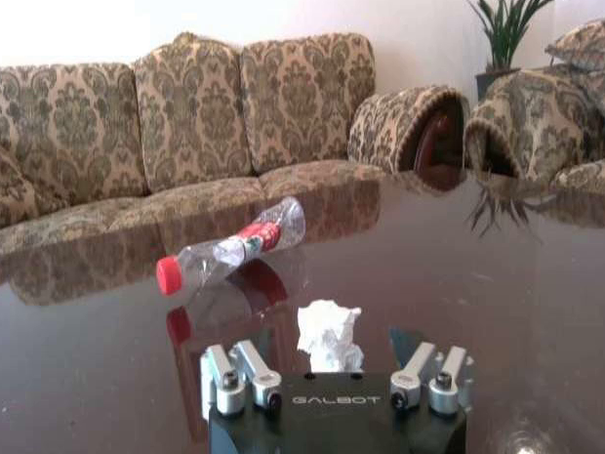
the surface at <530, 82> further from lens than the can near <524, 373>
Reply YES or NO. No can visible
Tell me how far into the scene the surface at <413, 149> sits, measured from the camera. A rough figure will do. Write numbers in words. One hundred twenty-three centimetres
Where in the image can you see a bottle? <233, 250>
